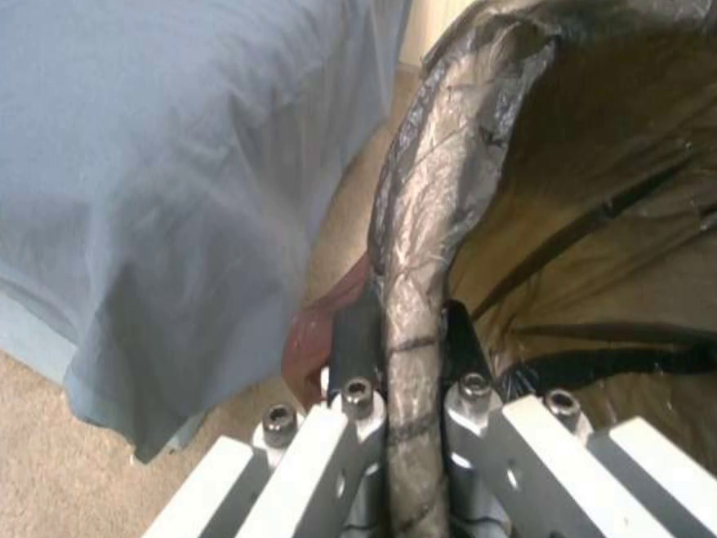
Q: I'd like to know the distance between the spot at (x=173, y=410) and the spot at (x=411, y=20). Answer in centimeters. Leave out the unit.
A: 76.6
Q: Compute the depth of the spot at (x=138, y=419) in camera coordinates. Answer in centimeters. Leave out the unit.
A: 26.3
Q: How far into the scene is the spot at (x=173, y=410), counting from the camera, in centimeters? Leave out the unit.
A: 30.0
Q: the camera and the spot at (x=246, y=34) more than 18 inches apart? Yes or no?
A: No
